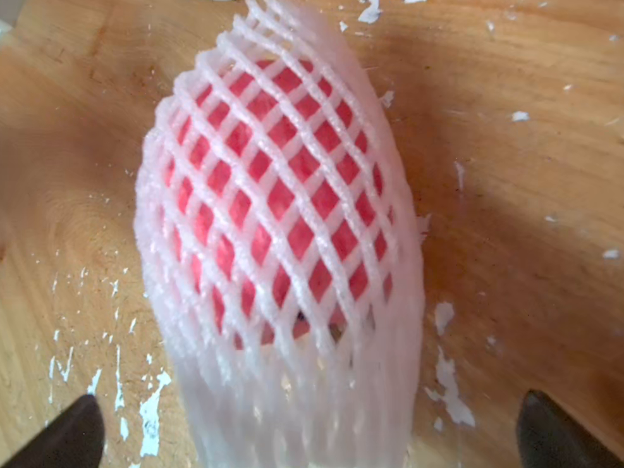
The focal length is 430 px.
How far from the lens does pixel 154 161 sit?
0.371 feet

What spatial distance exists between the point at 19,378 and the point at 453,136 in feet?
0.91

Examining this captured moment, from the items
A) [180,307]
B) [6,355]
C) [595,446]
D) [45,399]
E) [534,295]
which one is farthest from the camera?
[6,355]

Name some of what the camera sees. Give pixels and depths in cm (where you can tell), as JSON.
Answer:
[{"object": "round red apple", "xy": [264, 172], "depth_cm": 10.2}, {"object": "white foam mesh net", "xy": [282, 381]}]

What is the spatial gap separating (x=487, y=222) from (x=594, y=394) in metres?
0.05

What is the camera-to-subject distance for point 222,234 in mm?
100

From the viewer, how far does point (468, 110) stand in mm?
148

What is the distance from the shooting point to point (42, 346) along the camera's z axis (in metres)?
0.26

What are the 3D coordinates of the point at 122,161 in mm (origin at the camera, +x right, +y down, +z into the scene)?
(-118, -43, 261)

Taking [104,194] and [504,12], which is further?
[104,194]

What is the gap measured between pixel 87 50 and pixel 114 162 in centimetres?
12.6

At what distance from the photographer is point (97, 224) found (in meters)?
0.26

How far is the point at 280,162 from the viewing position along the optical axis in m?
0.10

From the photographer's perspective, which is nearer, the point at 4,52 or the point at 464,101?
the point at 464,101

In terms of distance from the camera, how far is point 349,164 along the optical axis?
0.11 metres

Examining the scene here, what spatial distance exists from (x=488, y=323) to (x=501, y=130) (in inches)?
2.31

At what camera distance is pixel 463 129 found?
14.8 cm

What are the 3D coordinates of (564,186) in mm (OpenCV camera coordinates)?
(76, -14, 127)
